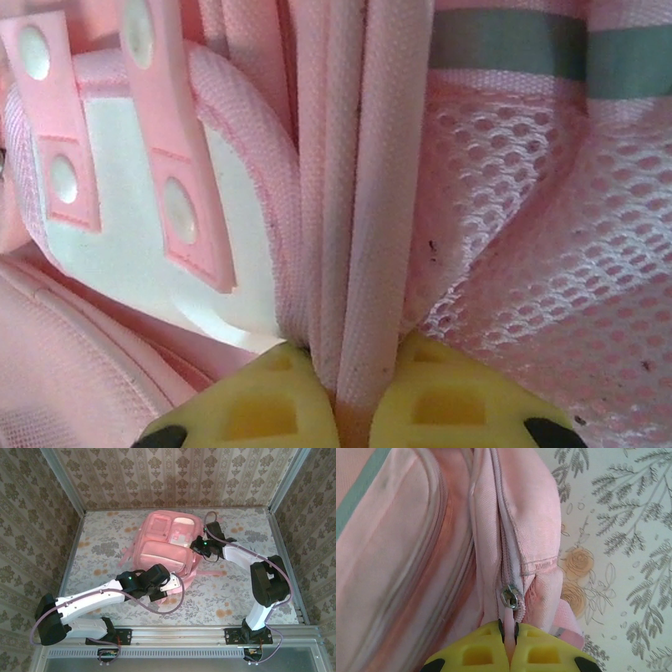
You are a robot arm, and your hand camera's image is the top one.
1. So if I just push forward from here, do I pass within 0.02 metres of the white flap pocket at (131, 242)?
No.
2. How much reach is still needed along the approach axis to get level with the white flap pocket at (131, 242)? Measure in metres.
About 0.028 metres.
